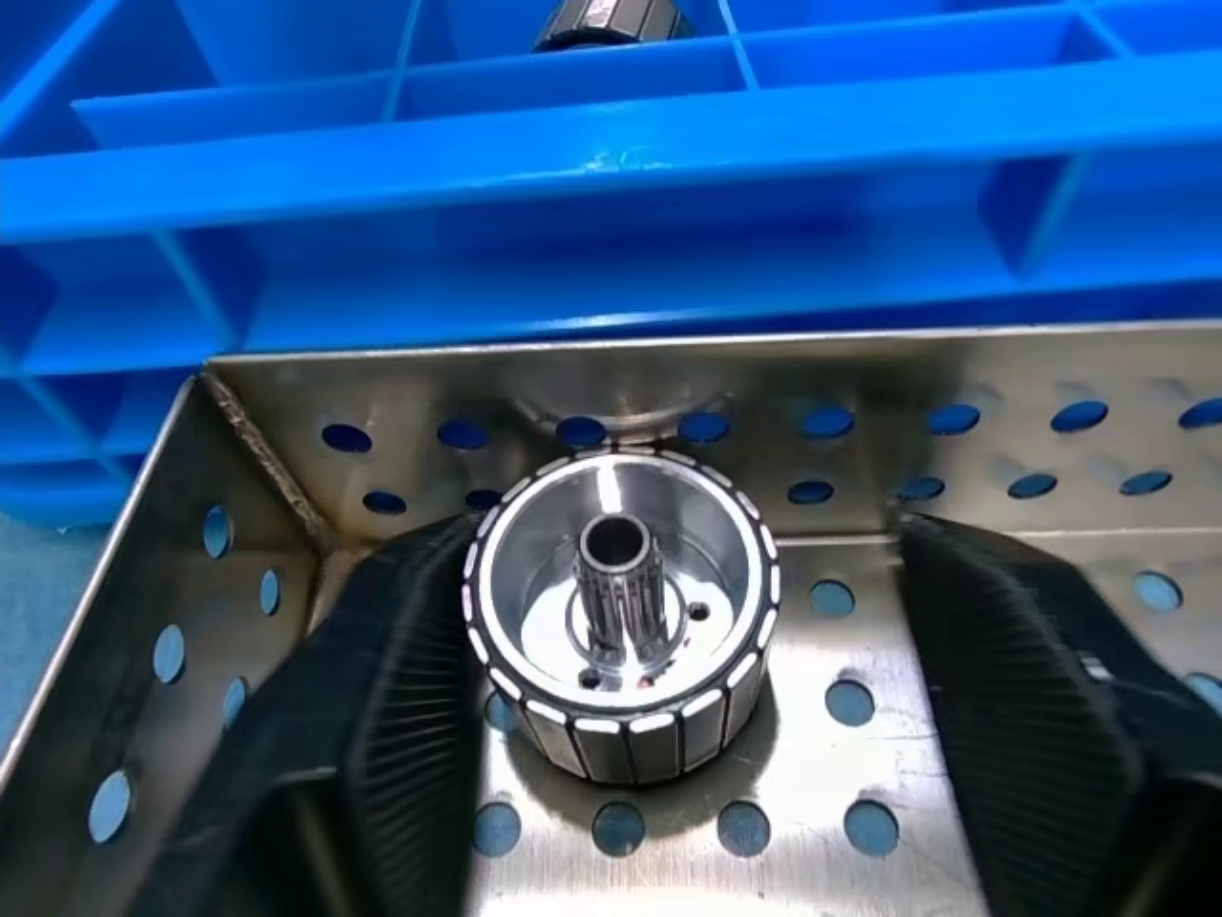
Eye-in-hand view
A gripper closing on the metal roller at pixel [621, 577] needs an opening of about 3.3 cm.
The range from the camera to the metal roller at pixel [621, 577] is 7.9 cm.
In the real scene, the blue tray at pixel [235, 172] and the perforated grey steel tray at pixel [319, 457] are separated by 3.8 cm, point to point.
